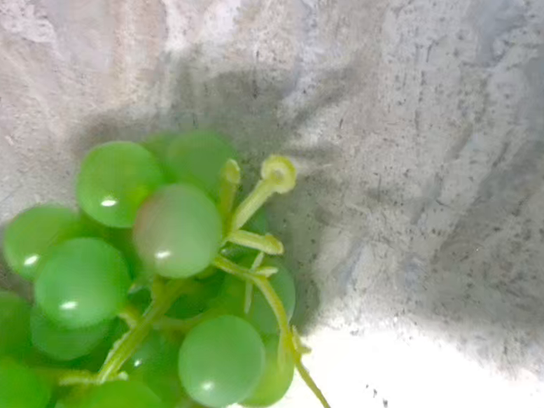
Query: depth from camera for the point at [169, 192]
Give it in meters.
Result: around 0.102 meters
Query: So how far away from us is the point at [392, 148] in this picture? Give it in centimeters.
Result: around 11.4 centimeters
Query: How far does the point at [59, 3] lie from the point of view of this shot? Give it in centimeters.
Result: around 15.0 centimeters
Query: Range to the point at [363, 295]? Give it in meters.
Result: around 0.125 meters
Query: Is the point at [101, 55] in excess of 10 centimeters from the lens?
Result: yes
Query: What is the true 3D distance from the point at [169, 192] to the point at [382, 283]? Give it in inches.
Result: around 2.3 inches
